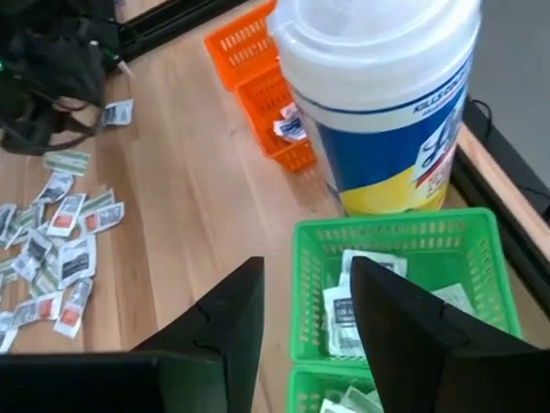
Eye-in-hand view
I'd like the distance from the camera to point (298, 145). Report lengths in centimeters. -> 35.9 cm
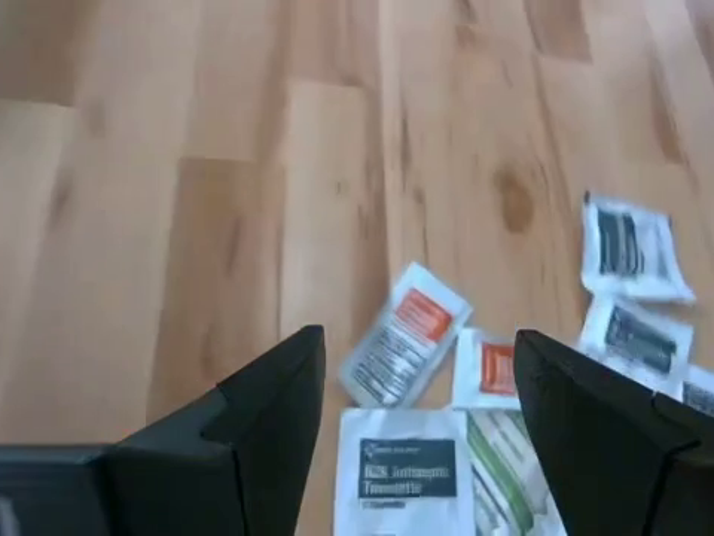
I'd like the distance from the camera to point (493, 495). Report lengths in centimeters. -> 17.4 cm
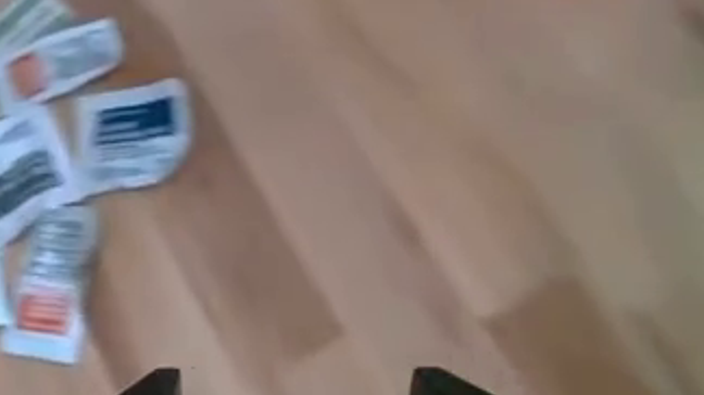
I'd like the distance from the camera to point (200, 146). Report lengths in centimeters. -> 29.3 cm
